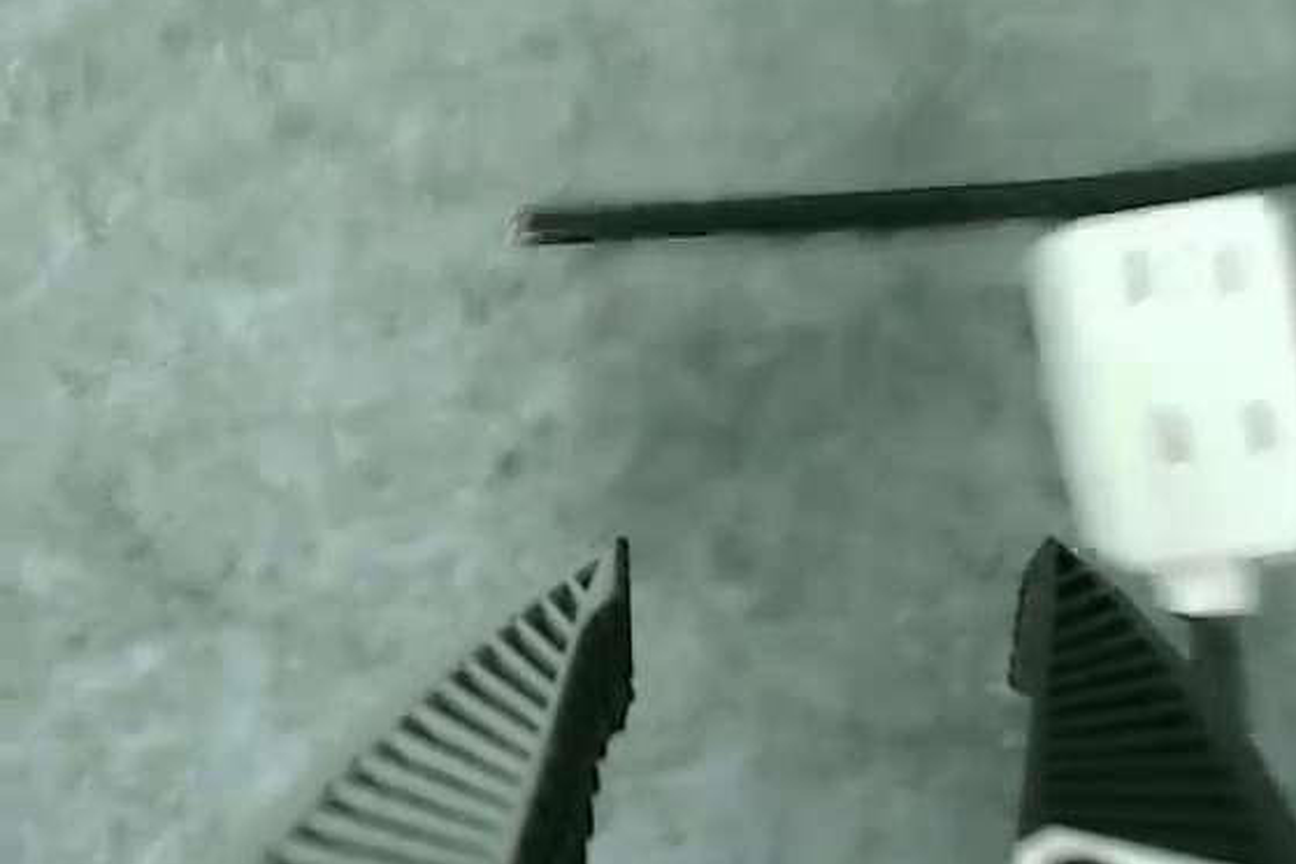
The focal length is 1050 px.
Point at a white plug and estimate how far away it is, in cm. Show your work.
Position in the image: (1169, 307)
Edge pixels: (1150, 210), (1224, 614)
Size in the image = √((1224 − 1150)² + (614 − 210)²) = 411 px
Physical size ≈ 5.7 cm
Depth = focal length × physical size ÷ size in the image = 1050 × 5.7 ÷ 411 = 14.6 cm
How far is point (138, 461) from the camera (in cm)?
16.1
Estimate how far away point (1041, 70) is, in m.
0.163
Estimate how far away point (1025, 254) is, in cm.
16.1
